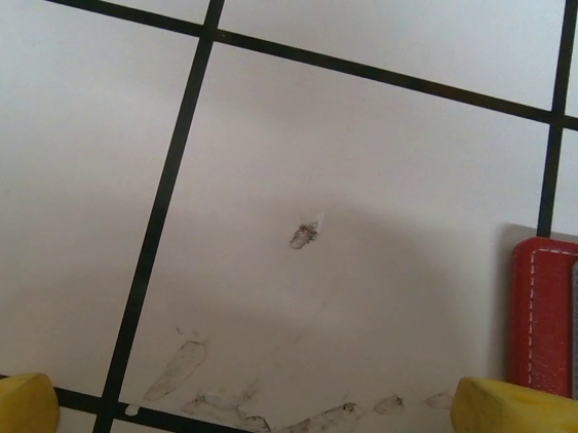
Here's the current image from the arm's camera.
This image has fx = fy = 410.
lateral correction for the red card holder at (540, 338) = right
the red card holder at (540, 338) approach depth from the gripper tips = 0.4 in
